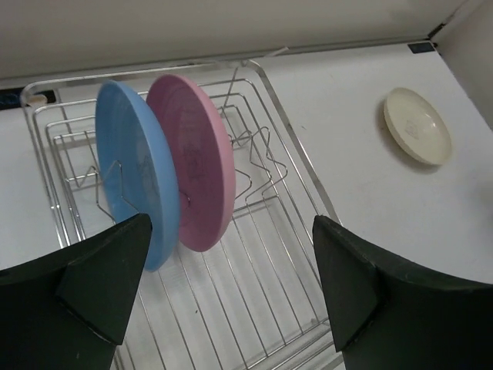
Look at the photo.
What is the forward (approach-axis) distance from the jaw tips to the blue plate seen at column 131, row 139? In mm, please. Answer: Roughly 163mm.
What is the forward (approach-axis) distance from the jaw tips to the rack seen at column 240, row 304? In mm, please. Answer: Roughly 59mm.
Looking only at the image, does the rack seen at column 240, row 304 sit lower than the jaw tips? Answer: Yes.
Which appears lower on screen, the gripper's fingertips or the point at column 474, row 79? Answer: The gripper's fingertips are lower in the frame.
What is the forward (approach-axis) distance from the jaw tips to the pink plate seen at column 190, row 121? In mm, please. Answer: Roughly 167mm.
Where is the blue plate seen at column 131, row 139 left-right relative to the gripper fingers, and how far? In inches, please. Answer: Should be 4.5in left.
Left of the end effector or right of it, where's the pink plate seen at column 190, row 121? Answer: My answer: left.
